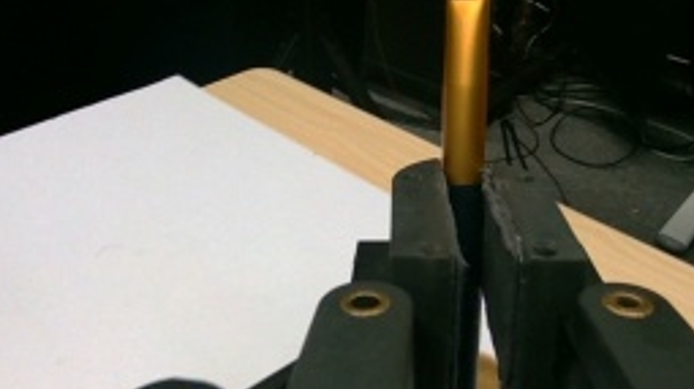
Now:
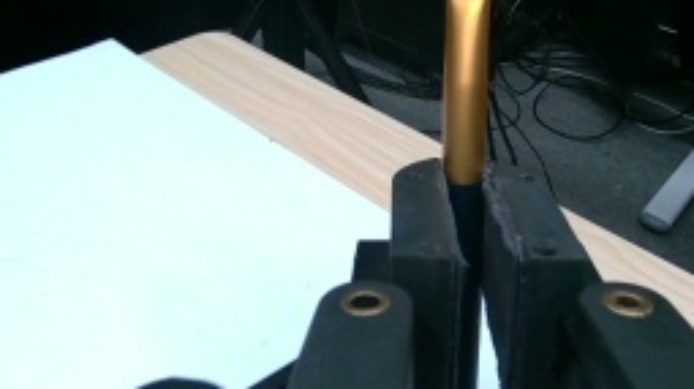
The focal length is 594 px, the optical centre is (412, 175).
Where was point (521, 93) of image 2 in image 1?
[539, 124]
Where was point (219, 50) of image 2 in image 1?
[265, 83]
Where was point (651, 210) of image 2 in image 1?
[668, 232]
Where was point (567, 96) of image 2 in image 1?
[584, 126]
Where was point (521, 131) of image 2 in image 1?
[539, 160]
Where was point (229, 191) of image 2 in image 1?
[284, 194]
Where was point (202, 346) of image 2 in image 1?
[271, 308]
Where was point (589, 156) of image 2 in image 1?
[606, 182]
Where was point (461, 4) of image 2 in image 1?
moved
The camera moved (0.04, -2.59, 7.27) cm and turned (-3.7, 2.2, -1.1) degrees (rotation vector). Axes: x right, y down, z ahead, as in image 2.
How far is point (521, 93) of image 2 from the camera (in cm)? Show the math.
Match in image 1: (539, 124)
Lens distortion: small
Corrected for the turn = (539, 124) rotated by (3.7, -2.2, 1.1) degrees = (518, 88)
Disparity in y = 88 - 93 = -5 px, too small to triangulate
Depth: about 184.9 cm
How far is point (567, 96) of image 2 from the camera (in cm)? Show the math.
Match in image 1: (584, 126)
Lens distortion: small
Corrected for the turn = (584, 126) rotated by (3.7, -2.2, 1.1) degrees = (562, 91)
Disparity in x = 562 - 567 = -5 px, too small to triangulate
Depth: about 185.9 cm
